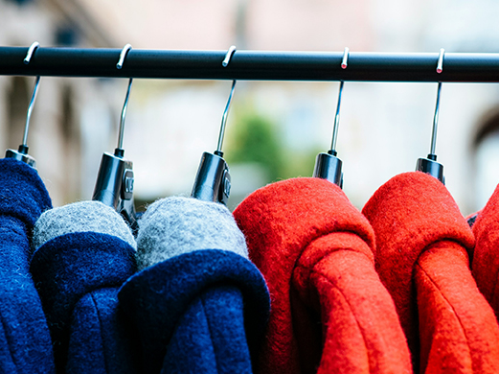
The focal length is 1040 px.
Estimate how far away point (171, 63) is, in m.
0.84
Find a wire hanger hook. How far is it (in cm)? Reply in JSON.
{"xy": [433, 157], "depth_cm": 83.8}
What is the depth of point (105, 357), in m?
0.66
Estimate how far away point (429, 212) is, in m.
0.71
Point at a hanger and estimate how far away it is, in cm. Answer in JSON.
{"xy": [118, 166], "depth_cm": 82.2}
